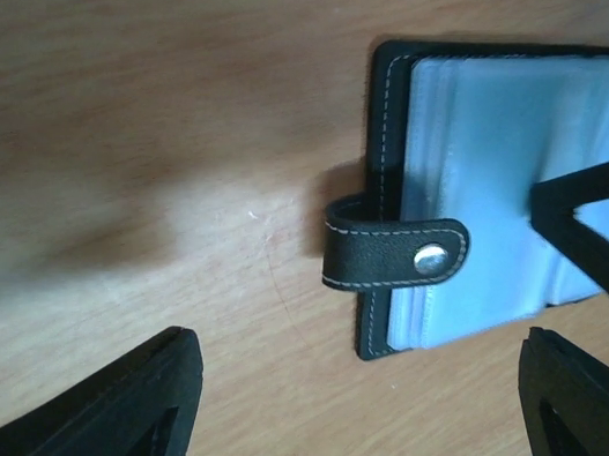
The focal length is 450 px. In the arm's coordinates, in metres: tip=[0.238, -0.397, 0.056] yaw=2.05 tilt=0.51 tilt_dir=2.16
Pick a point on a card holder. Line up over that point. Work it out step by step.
Card holder: pixel (395, 249)
Where the gripper would land: (289, 261)
Offset right in the picture ≈ 0.021 m
Offset up in the picture ≈ 0.008 m
Picture right, in the arm's axes = (cos(yaw), sin(yaw)) = (cos(2.05), sin(2.05)) = (-0.461, 0.887)
Picture up, in the arm's axes = (-sin(yaw), cos(yaw)) = (-0.887, -0.461)
Move = offset right * picture right + offset up * picture up = 0.021 * (-0.461, 0.887) + 0.008 * (-0.887, -0.461) = (-0.017, 0.015) m
Goal = tip + move = (0.238, -0.397) + (-0.017, 0.015) = (0.221, -0.382) m
Distance to move = sqrt((-0.017)^2 + 0.015^2) = 0.023 m
Lined up already (within 0.02 m)? 0.023 >= 0.02, so no
